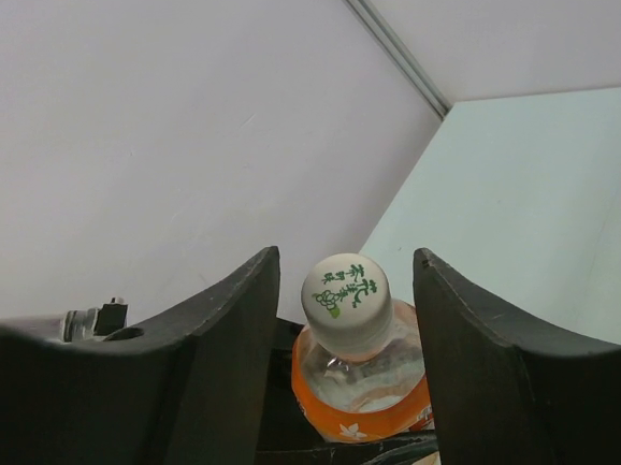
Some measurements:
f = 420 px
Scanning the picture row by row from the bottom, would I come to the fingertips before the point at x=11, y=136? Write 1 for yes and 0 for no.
1.

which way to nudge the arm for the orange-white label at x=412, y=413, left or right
Right.

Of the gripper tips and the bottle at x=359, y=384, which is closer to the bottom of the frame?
The bottle at x=359, y=384.

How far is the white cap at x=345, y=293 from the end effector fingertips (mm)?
Around 22 mm.

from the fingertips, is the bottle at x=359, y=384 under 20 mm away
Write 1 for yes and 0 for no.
0

